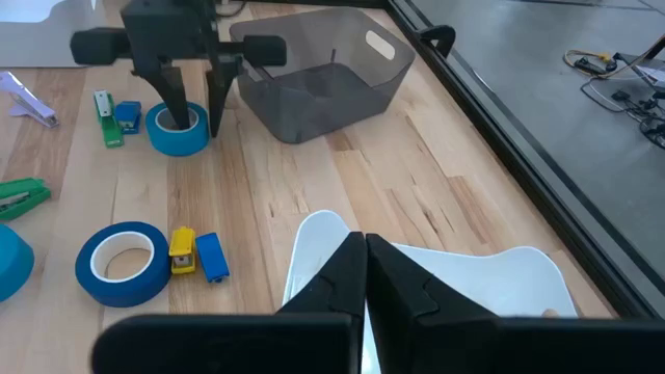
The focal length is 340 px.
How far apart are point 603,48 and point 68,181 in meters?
4.140

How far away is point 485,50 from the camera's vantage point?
274.5 centimetres

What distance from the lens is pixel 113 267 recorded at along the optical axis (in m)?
0.269

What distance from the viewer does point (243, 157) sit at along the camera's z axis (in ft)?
1.205

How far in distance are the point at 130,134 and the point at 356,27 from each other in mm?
323

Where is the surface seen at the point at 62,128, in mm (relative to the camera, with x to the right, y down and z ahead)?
(-278, -63, 346)

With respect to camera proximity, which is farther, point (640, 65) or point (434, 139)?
point (640, 65)

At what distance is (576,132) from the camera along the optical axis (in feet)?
7.315

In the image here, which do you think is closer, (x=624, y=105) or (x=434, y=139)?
(x=434, y=139)

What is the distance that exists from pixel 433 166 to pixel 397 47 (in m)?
0.162

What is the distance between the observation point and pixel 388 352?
0.076 m

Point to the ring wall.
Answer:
(175, 137)

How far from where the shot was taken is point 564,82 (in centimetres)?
263.3

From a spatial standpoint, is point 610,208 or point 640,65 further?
point 640,65

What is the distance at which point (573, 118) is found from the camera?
7.623 feet

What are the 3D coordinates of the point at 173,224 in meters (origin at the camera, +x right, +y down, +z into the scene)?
(-0.143, 0.032, 0.303)

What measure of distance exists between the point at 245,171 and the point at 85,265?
0.527ft

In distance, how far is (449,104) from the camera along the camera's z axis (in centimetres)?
50.5
